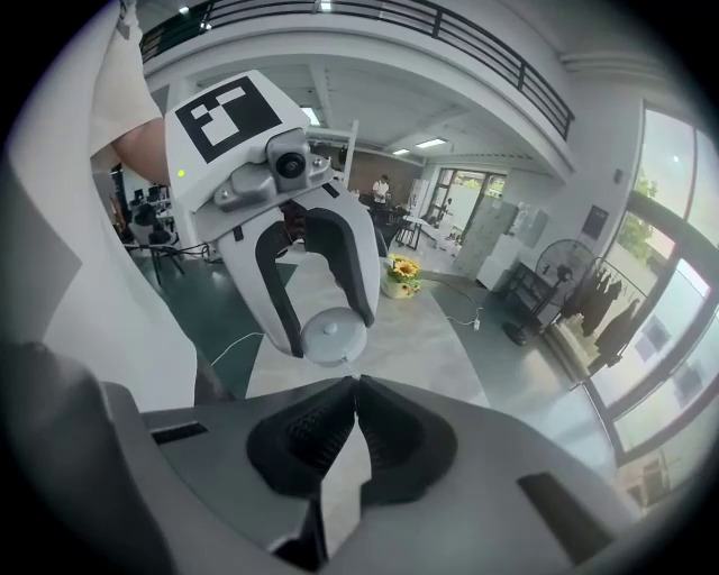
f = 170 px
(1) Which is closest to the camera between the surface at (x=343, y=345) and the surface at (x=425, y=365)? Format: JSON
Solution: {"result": "surface at (x=343, y=345)"}
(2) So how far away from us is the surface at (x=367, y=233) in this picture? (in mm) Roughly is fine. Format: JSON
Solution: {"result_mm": 126}
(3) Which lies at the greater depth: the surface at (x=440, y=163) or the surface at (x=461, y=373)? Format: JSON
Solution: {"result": "surface at (x=440, y=163)"}
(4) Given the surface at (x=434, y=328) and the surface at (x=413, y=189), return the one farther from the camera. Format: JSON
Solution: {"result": "surface at (x=413, y=189)"}
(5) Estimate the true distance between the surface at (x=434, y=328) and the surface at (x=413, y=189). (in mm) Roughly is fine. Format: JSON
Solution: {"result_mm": 6210}
